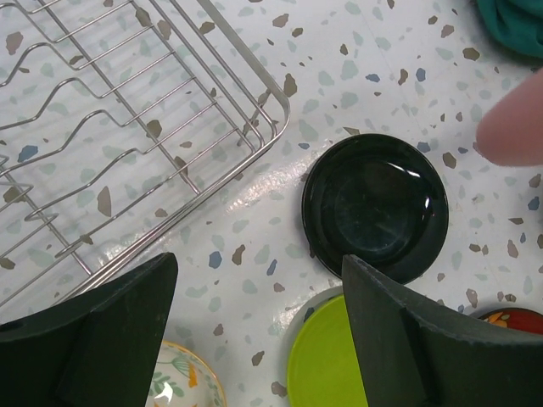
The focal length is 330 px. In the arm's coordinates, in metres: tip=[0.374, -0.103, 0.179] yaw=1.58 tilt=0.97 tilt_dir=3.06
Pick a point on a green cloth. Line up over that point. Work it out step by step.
Green cloth: at (513, 21)
Going straight down, the gripper lands at: (243, 254)
Offset right in the image ≈ 0.275 m
Offset up in the image ≈ 0.239 m
Image right, in the arm's axes = (cos(yaw), sin(yaw)) = (cos(1.58), sin(1.58)) = (-0.009, 1.000)
Image up, in the arm's axes = (-sin(yaw), cos(yaw)) = (-1.000, -0.009)
Move = offset right × image right + offset up × image up = 0.275 × (-0.009, 1.000) + 0.239 × (-1.000, -0.009) = (-0.241, 0.273) m
New position = tip + move = (0.374, -0.103) + (-0.241, 0.273) = (0.133, 0.170) m
Length of the move = √((-0.241)² + 0.273²) = 0.364 m
Lined up to begin with (within 0.02 m)? 0.364 ≥ 0.02, so no
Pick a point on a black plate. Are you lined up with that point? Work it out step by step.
Black plate: at (374, 199)
Going straight down, the gripper lands at: (243, 254)
Offset right in the image ≈ 0.132 m
Offset up in the image ≈ 0.055 m
Image right, in the arm's axes = (cos(yaw), sin(yaw)) = (cos(1.58), sin(1.58)) = (-0.009, 1.000)
Image up, in the arm's axes = (-sin(yaw), cos(yaw)) = (-1.000, -0.009)
Move = offset right × image right + offset up × image up = 0.132 × (-0.009, 1.000) + 0.055 × (-1.000, -0.009) = (-0.056, 0.132) m
New position = tip + move = (0.374, -0.103) + (-0.056, 0.132) = (0.318, 0.029) m
Length of the move = √((-0.056)² + 0.132²) = 0.143 m
Lined up (within 0.02 m)? 0.143 ≥ 0.02, so no
